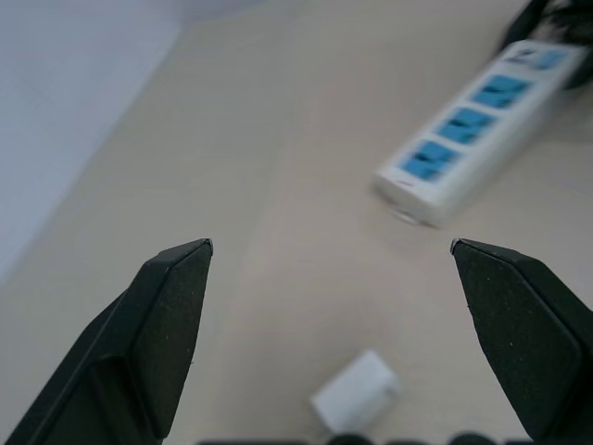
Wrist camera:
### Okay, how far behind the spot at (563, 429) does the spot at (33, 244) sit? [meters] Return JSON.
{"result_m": 0.474}

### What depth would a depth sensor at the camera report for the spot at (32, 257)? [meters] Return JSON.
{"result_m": 0.530}

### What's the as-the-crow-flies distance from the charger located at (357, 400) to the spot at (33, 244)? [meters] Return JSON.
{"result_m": 0.544}

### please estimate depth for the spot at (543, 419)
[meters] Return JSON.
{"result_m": 0.067}

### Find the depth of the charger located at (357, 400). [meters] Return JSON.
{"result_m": 0.205}

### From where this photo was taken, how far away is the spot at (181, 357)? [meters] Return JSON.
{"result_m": 0.078}

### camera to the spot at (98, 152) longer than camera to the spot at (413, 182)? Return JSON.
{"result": true}

